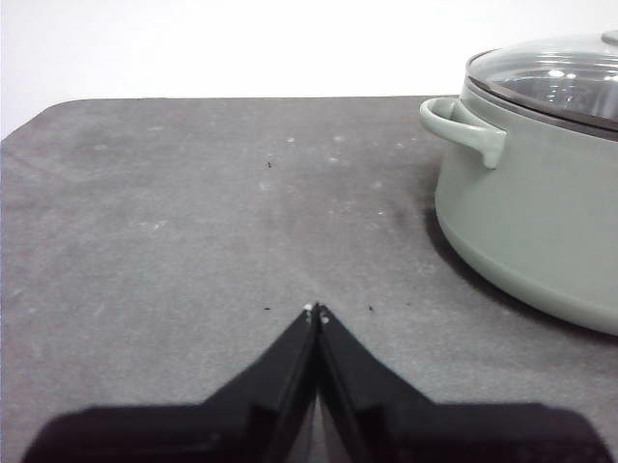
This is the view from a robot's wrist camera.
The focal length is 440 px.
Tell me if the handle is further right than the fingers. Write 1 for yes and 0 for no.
1
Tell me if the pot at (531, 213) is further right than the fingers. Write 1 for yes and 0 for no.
1
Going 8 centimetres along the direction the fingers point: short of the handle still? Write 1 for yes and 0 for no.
1
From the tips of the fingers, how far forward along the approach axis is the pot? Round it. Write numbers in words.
fourteen centimetres
